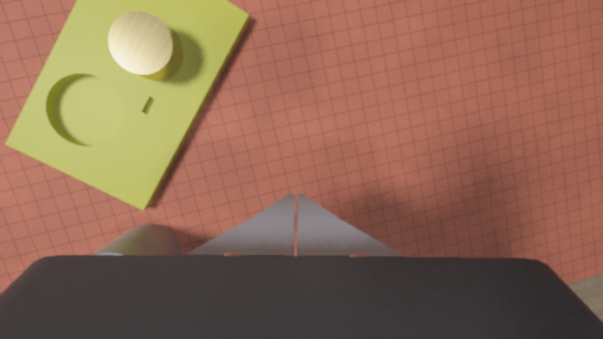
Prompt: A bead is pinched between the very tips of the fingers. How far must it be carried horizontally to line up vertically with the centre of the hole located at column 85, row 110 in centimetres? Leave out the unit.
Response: 14.8

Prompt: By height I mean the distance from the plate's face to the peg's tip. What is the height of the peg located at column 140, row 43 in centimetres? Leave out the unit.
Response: 2.4

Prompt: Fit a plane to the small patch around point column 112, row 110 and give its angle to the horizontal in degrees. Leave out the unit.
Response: 0

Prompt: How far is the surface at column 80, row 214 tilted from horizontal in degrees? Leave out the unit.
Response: 0

